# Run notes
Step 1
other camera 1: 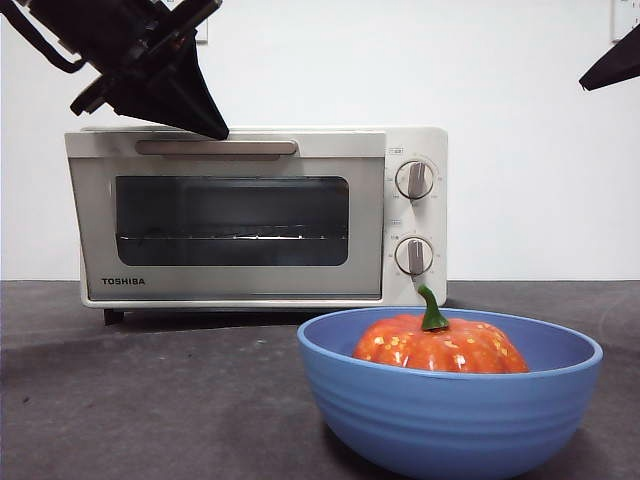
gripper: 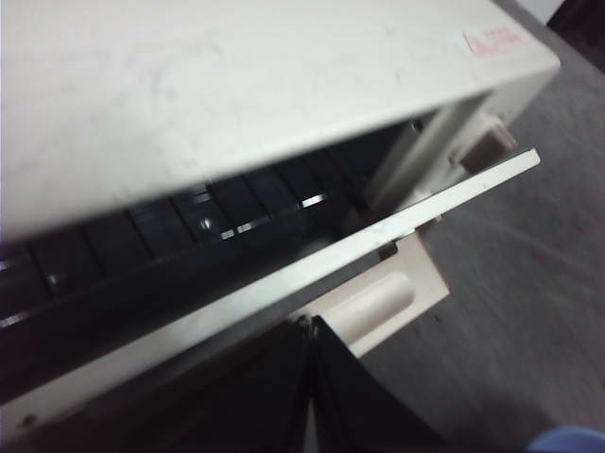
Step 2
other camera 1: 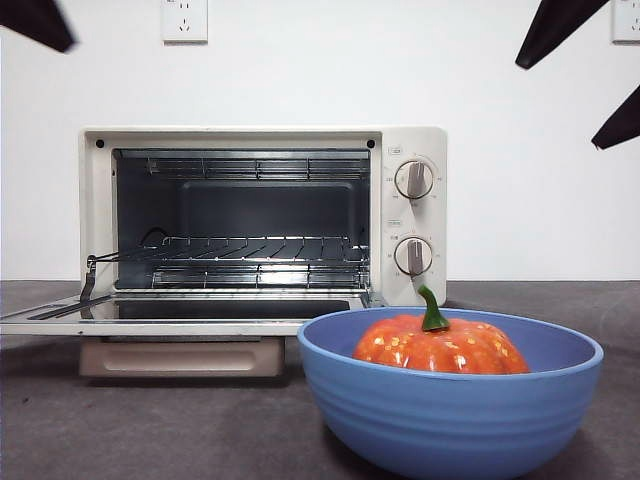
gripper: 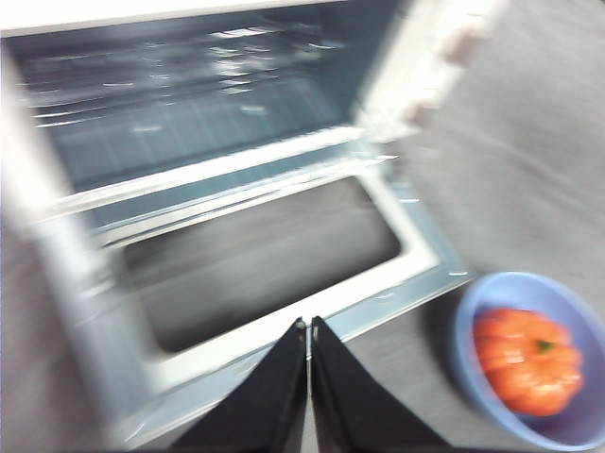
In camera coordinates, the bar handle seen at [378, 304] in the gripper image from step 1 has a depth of 19 cm.
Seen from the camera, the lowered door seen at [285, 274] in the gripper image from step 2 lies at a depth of 37 cm.
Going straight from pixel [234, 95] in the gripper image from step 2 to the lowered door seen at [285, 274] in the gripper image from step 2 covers 19 cm.
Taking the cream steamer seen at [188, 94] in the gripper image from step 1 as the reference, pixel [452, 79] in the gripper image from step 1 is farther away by 5 cm.
